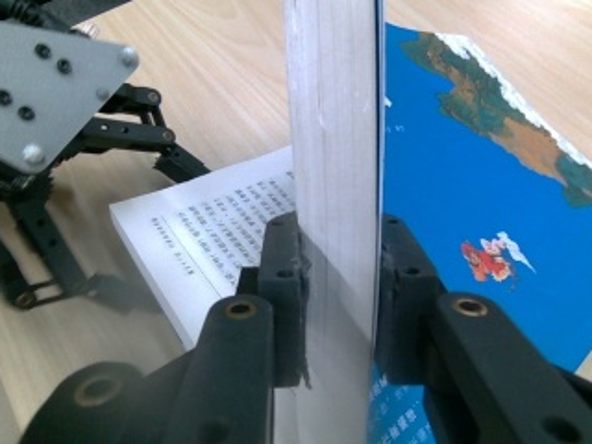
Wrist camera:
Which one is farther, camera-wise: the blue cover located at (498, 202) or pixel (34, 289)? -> The blue cover located at (498, 202), it's more distant.
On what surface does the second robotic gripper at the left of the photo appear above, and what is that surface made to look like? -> It appears above a table with a light wood-grain surface.
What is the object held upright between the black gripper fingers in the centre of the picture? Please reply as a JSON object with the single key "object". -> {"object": "book"}
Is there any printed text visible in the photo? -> Yes, there is.
